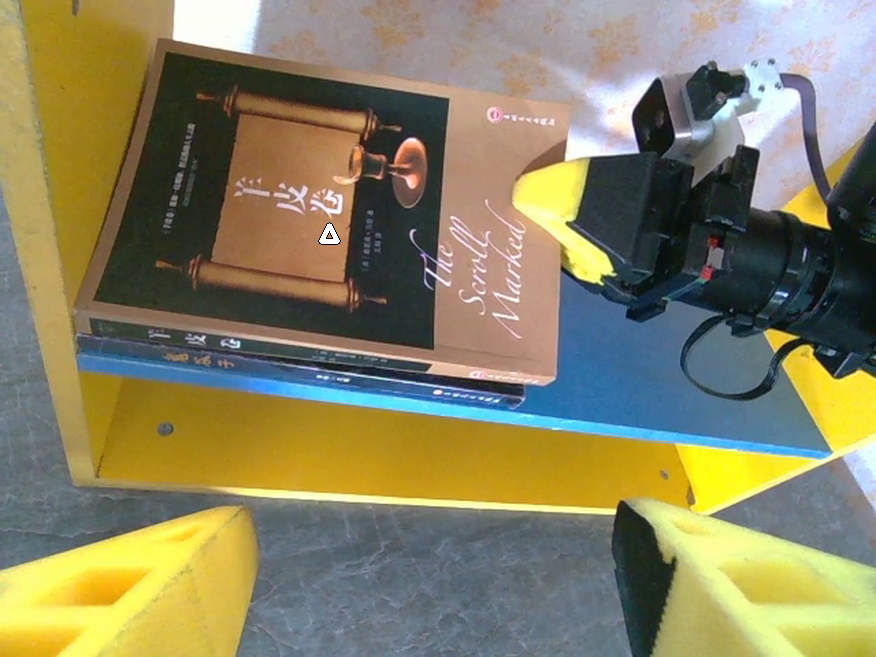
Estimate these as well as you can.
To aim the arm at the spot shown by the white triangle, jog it 5.1 centimeters left and 0.4 centimeters up.
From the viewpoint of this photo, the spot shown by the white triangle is 24.7 centimeters away.
